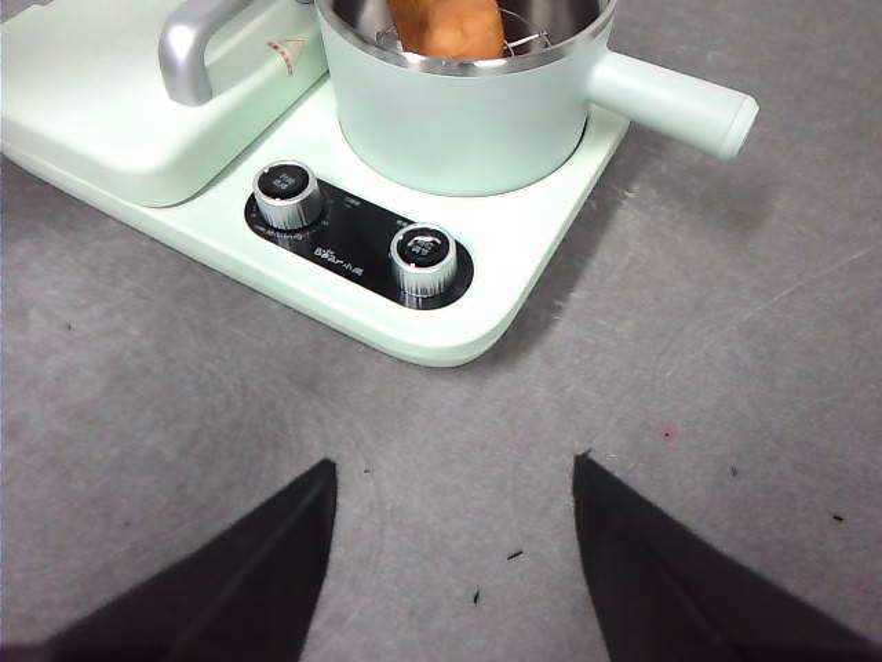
Input: Should someone who says the chrome handle appears left of the gripper in the wrist camera view be corrected?
Output: no
Input: A stop to keep the chrome handle from being dragged toward the gripper should go on which side of the chrome handle, right or left, in the camera's view?
Output: right
Input: Going by the picture, should the lid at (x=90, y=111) be shifted left or right to make it more off-centre?
Output: left
